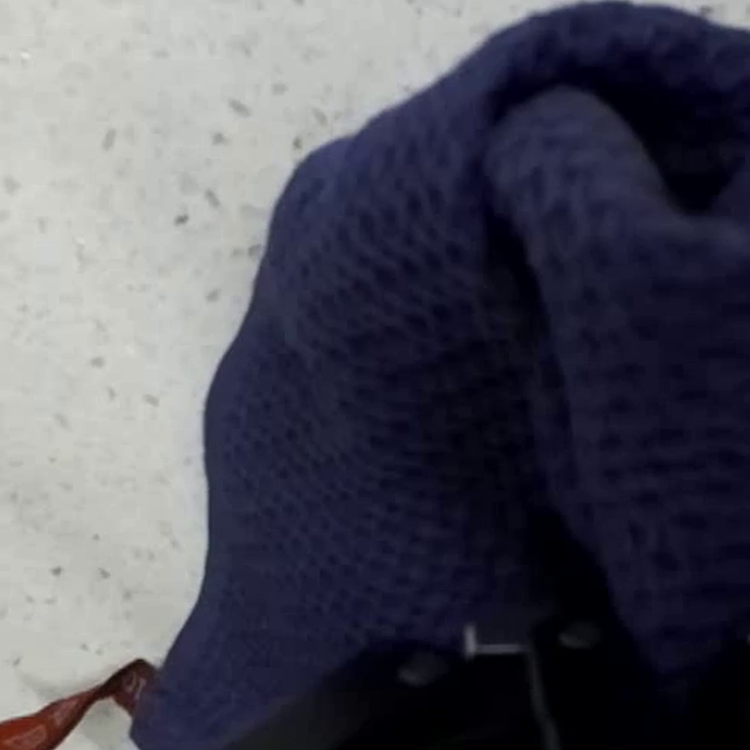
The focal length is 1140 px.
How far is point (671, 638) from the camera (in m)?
0.120
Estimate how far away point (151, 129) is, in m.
0.187
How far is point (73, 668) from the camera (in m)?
0.240
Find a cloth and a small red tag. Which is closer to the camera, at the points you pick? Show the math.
Cloth: at (665, 308), depth ≈ 10.8 cm
Small red tag: at (28, 736), depth ≈ 25.0 cm
Depths: 10.8 < 25.0
Answer: cloth
